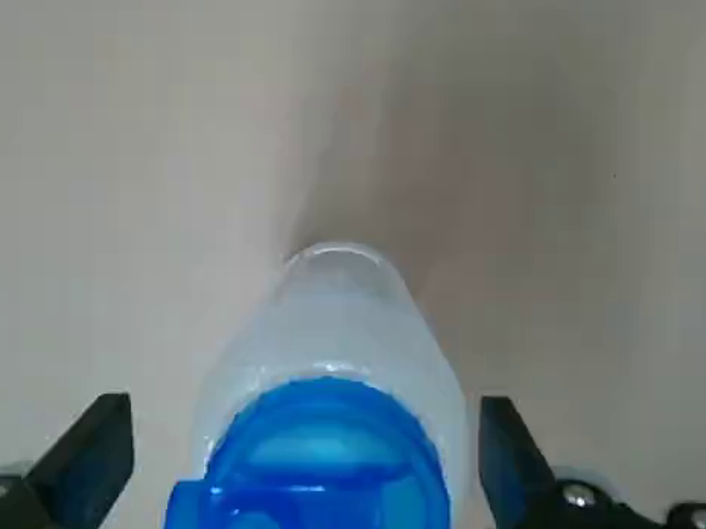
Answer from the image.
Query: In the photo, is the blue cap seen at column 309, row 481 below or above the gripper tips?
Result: Below.
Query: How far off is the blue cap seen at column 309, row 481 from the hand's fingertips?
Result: Roughly 1.0 inches.
